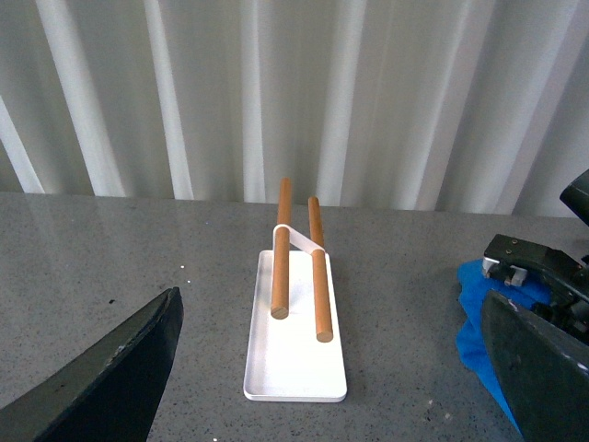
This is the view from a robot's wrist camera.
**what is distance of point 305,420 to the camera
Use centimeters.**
35.2 centimeters

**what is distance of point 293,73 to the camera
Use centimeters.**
61.1 centimeters

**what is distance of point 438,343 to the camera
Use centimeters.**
44.0 centimeters

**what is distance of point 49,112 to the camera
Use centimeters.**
67.4 centimeters

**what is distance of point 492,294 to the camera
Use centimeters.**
9.8 centimeters

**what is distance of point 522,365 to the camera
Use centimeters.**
8.4 centimeters

